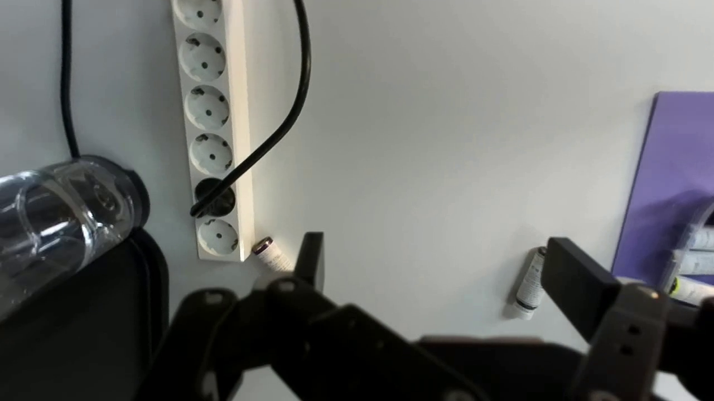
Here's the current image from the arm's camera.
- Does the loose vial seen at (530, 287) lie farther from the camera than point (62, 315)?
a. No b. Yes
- b
